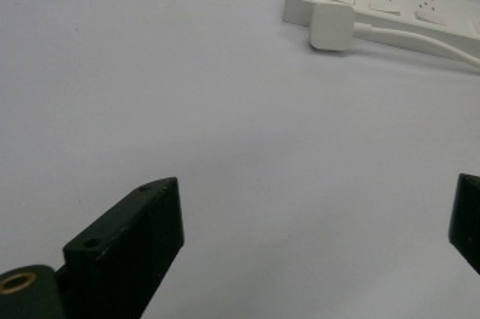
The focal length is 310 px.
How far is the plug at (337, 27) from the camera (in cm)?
27.2
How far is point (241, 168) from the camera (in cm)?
18.7
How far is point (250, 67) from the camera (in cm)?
25.0
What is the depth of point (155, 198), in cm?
8.3
